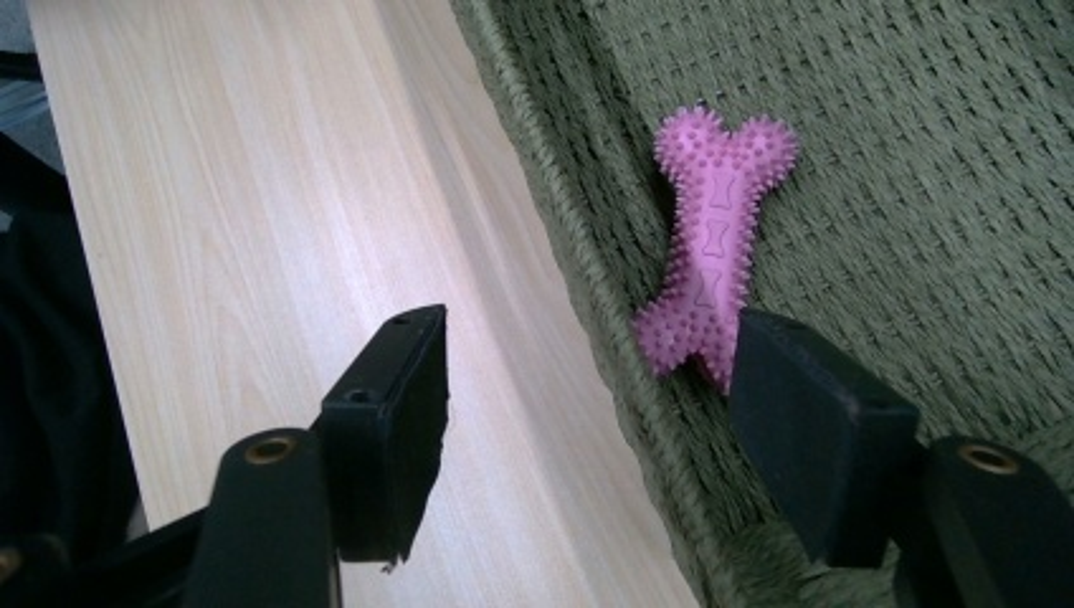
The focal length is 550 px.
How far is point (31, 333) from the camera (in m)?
0.35
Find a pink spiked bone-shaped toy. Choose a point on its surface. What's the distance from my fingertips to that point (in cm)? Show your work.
Where the fingertips would meet: at (579, 346), depth ≈ 11.2 cm
Pink spiked bone-shaped toy: at (720, 165), depth ≈ 22.6 cm
Ahead = object depth - fingertip depth = 22.6 - 11.2 = 11.4 cm
Right of the fingertips ≈ 6.7 cm
Down from the fingertips ≈ -6.6 cm
Total distance = √(ahead² + right² + down²) = √(11.4² + 6.7² + (-6.6)²) = 14.8 cm
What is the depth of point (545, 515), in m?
0.24
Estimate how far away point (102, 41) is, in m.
0.33
